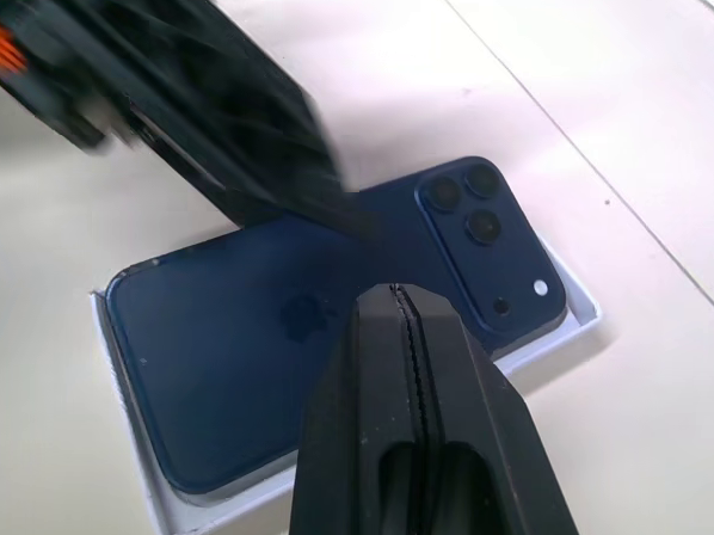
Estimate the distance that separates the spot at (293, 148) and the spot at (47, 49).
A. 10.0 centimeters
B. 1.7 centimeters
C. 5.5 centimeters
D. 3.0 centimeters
C
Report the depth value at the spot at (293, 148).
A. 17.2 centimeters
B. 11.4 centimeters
B
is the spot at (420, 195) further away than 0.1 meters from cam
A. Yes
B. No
A
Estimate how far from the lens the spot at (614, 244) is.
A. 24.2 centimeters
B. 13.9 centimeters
A
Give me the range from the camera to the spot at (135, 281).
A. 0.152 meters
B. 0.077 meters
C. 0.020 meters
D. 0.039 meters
A
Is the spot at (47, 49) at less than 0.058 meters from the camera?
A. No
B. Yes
A
